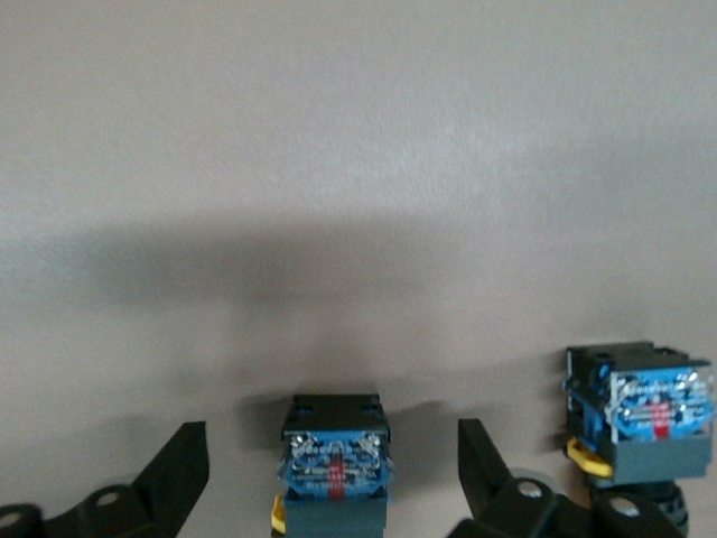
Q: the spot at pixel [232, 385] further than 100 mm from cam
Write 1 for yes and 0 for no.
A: 1
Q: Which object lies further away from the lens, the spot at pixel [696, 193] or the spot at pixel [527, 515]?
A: the spot at pixel [696, 193]
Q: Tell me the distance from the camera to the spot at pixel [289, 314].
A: 153 mm
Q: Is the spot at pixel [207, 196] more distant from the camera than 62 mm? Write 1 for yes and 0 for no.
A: 1
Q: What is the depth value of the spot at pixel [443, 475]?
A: 163 mm
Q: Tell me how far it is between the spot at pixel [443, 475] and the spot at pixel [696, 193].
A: 138 mm
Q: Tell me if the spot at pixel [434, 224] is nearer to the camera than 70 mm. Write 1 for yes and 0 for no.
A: 0
